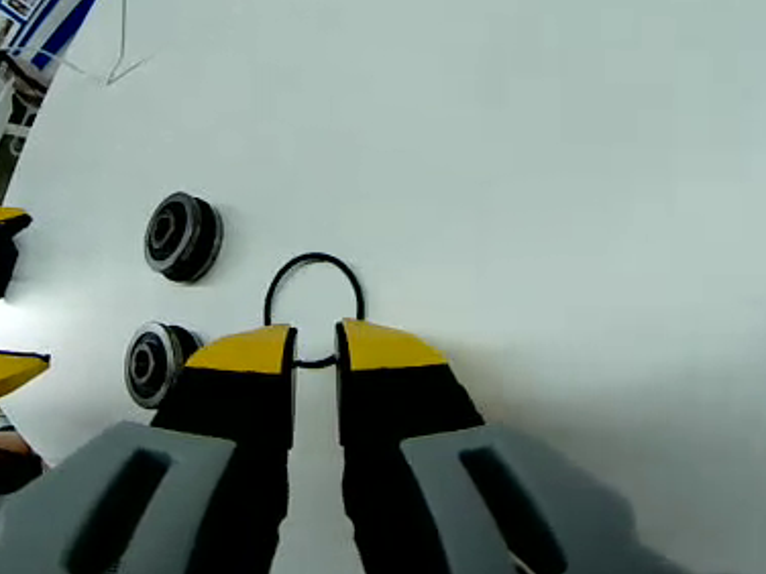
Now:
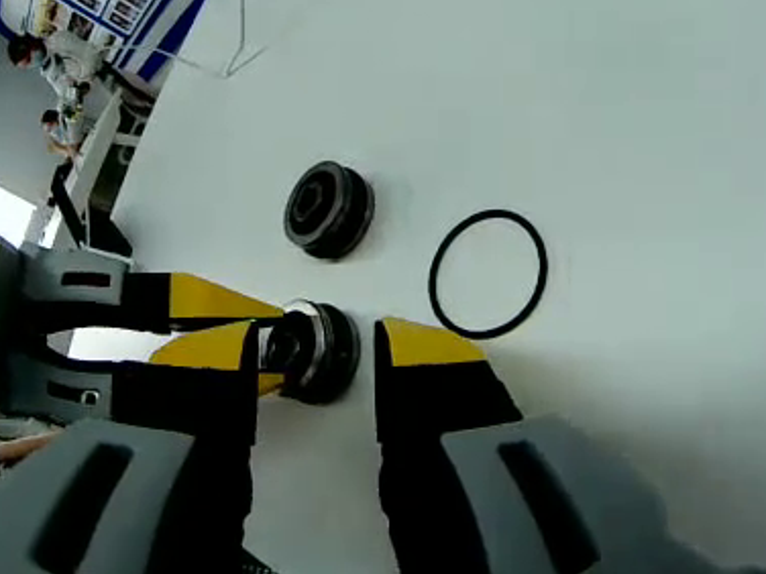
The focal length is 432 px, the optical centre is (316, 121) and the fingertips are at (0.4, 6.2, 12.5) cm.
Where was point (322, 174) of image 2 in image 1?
[175, 204]
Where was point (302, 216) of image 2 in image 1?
[158, 243]
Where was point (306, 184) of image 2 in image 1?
[161, 213]
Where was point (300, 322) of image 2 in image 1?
[154, 343]
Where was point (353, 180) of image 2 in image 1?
[202, 210]
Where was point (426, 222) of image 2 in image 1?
[263, 256]
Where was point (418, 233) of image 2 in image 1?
[256, 265]
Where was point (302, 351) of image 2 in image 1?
[156, 370]
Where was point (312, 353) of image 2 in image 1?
[165, 372]
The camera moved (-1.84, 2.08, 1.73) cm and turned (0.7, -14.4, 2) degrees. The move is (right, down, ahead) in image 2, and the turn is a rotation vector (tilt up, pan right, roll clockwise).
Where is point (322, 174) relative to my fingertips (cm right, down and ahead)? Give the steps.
Same point in image 1: (175, 204)
Lens distortion: too large to triangulate
Depth: about 19.7 cm
Right of the camera = (x - centre x) * depth / focal length = (322 - 316) * 19.7 / 432 = 0.3 cm
Down from the camera = (y - centre y) * depth / focal length = (174 - 121) * 19.7 / 432 = 2.4 cm
From the fingertips = (right, down, depth) - fingertips = (0.3, 2.4, 19.7) - (0.4, 6.2, 12.5) = (-0.1, -3.8, 7.2) cm
Between the fingers? no
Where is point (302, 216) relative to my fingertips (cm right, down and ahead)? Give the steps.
Same point in image 1: (158, 243)
Lens distortion: too large to triangulate
Depth: about 18.9 cm
Right of the camera = (x - centre x) * depth / focal length = (302 - 316) * 18.9 / 432 = -0.6 cm
Down from the camera = (y - centre y) * depth / focal length = (216 - 121) * 18.9 / 432 = 4.2 cm
From the fingertips = (right, down, depth) - fingertips = (-0.6, 4.2, 18.9) - (0.4, 6.2, 12.5) = (-1.0, -2.0, 6.4) cm
Between the fingers? no
